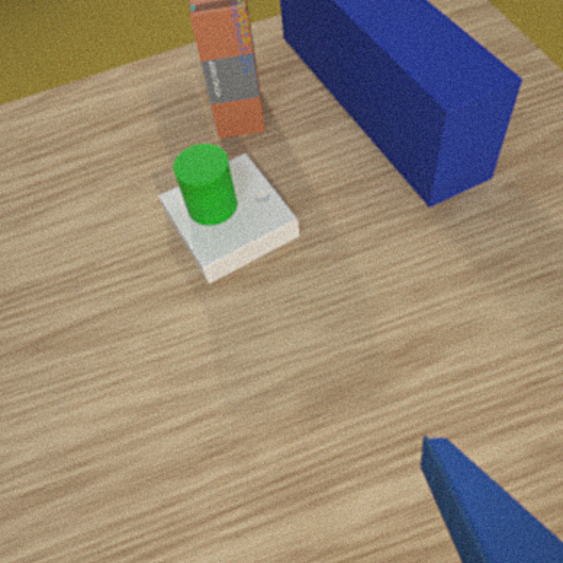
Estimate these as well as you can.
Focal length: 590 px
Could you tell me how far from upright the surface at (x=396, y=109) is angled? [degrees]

0 degrees.

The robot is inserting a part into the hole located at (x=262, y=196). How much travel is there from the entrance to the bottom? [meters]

0.003 m.

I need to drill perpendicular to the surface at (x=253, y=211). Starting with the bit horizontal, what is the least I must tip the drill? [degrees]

89 degrees.

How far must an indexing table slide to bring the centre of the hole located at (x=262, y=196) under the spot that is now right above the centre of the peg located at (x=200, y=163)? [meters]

0.040 m.

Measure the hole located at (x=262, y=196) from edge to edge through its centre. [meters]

0.012 m.

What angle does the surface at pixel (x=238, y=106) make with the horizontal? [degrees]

90 degrees.

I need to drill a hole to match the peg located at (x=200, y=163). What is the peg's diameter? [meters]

0.040 m.

